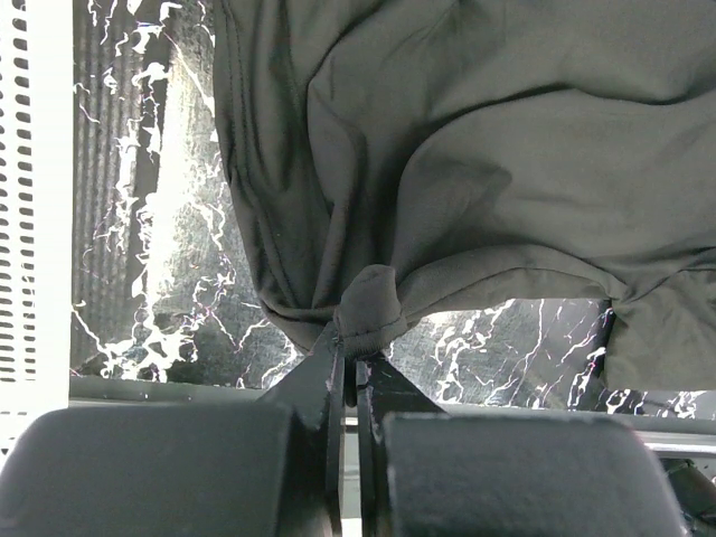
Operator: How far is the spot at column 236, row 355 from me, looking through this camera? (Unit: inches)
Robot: 13.9 in
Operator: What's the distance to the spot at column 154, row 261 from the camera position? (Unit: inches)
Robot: 12.0 in
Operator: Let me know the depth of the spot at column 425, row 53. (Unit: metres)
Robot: 0.284 m
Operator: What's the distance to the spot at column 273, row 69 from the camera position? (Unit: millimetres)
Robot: 269 mm
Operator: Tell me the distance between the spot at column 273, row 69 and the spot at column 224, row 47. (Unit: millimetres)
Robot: 31 mm
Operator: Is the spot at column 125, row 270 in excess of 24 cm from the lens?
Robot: yes
